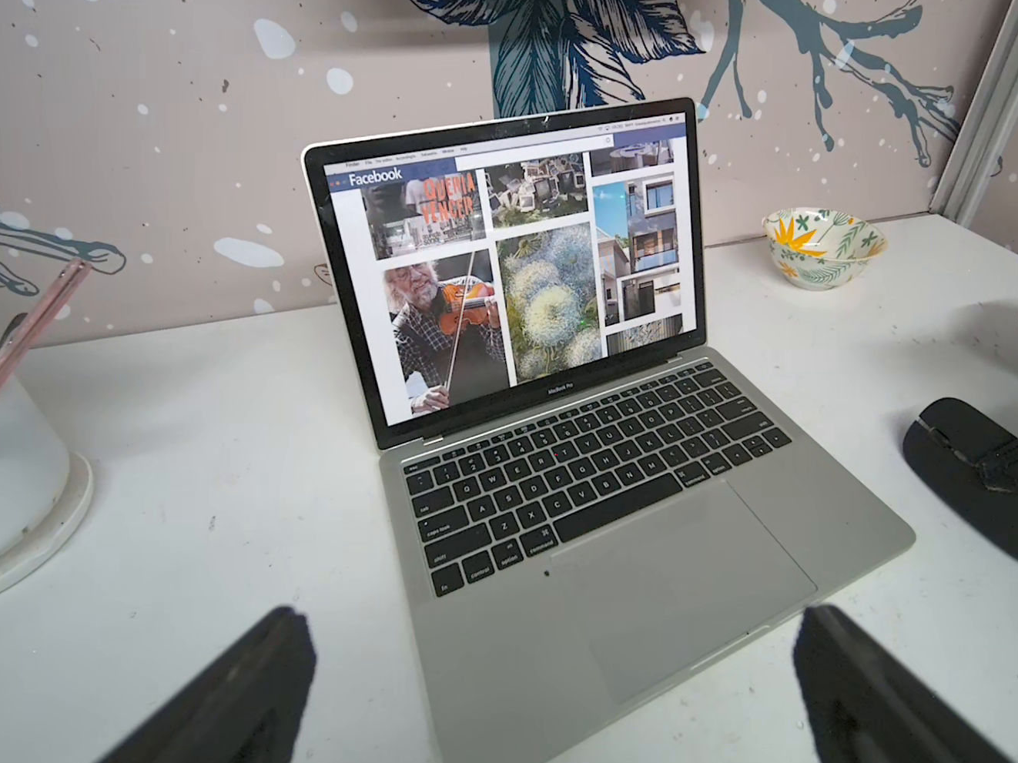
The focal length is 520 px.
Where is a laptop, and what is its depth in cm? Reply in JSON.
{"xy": [623, 514], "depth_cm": 35.0}
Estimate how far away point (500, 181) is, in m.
0.375
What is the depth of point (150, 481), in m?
0.382
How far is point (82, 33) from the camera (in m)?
0.440
